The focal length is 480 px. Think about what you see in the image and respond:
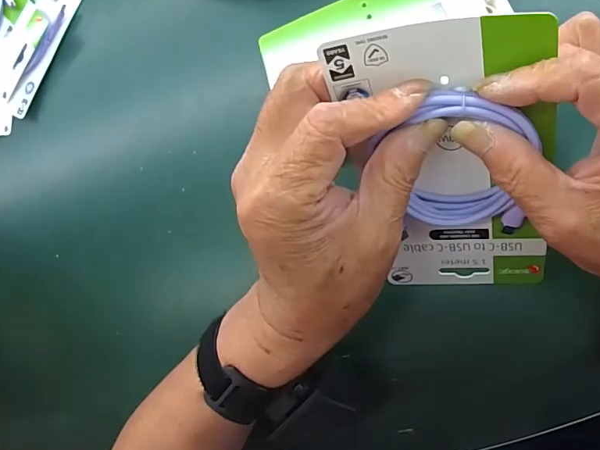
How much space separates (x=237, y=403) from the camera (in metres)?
0.258

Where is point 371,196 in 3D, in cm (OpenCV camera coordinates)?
(3.1, -1.2, 20.6)

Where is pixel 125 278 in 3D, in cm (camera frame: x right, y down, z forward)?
(-14.9, 4.6, 38.6)

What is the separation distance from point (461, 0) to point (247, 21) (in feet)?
0.583

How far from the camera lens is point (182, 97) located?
0.390 metres

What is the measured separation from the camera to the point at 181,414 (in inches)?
10.52

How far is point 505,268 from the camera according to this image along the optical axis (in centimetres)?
27.2

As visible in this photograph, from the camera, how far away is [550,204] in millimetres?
179

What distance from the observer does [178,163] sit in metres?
0.382

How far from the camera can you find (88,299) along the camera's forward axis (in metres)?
0.399

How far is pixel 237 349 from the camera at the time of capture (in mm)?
252

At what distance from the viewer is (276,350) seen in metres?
0.243

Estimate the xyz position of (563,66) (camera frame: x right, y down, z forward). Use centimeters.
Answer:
(9.6, -5.8, 15.1)
